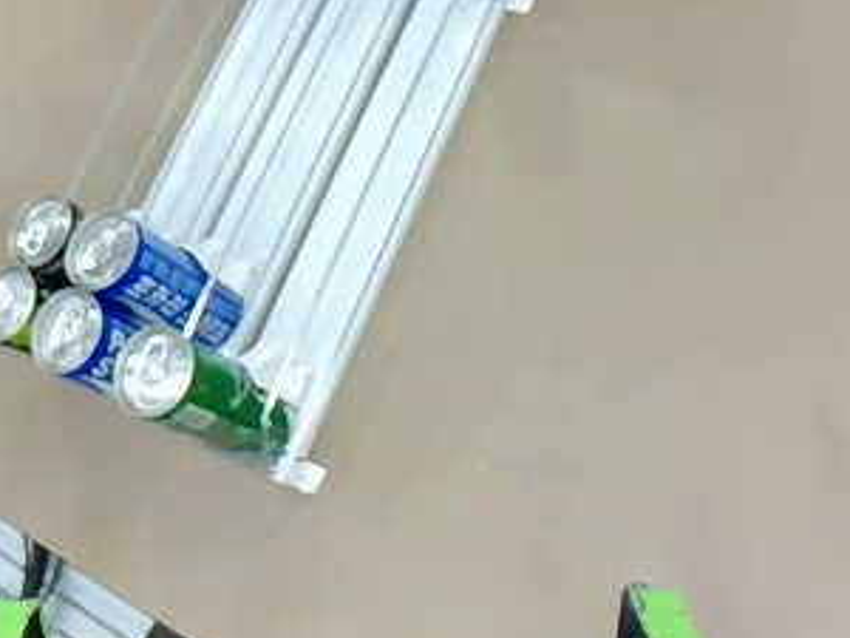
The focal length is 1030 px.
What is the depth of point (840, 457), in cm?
53.1
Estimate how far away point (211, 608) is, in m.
0.651
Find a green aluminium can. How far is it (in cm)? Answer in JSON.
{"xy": [177, 381], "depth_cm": 54.7}
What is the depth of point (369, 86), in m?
0.728
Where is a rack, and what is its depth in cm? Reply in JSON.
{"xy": [296, 165], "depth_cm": 73.1}
